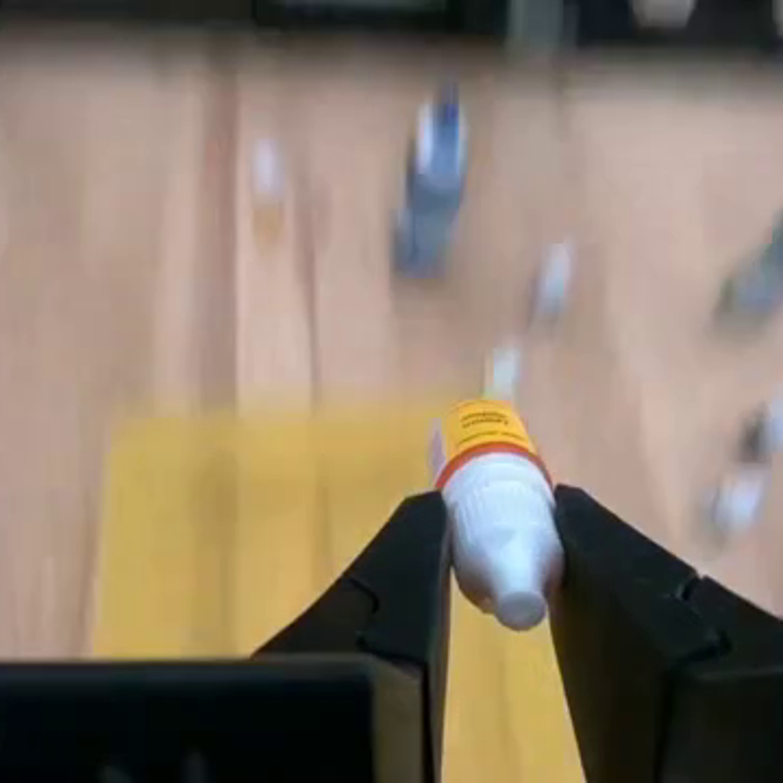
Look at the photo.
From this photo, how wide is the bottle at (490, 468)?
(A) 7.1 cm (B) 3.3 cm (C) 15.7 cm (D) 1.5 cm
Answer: D
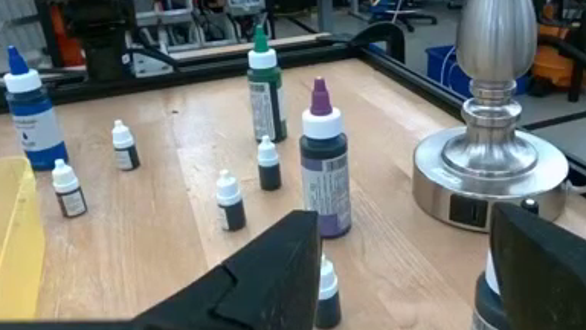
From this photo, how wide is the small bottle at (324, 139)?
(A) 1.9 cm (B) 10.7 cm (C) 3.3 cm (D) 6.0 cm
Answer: C
